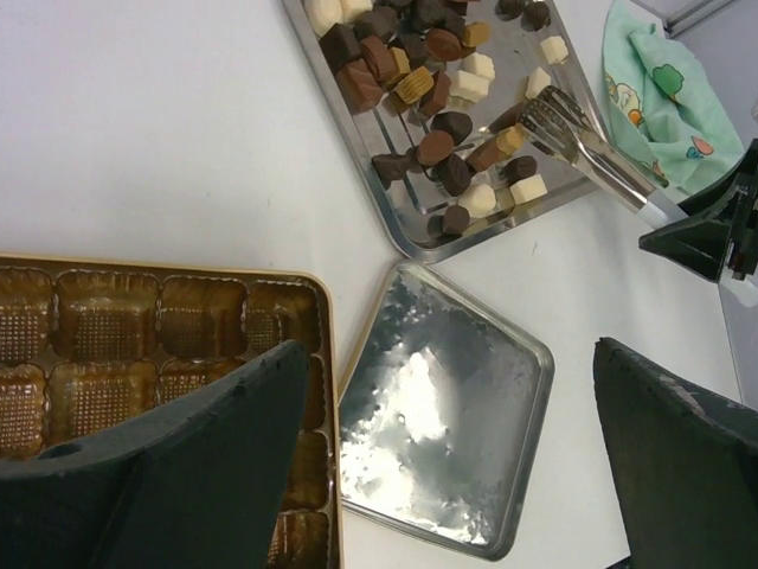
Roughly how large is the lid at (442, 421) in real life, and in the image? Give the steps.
Actual size: about 18.6 cm
Edge pixels: (406, 532), (482, 305)
Size in the image = sqrt((482 - 406)^2 + (532 - 305)^2) = 239 px
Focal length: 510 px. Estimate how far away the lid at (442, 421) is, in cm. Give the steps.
Distance from the camera = focal length * actual size / size in the image = 510 * 18.6 / 239 = 39.7 cm
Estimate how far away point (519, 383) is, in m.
0.449
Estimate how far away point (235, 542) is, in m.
0.099
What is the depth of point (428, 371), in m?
0.397
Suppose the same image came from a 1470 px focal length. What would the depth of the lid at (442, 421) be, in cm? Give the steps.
Distance from the camera = focal length * actual size / size in the image = 1470 * 18.6 / 239 = 114.4 cm
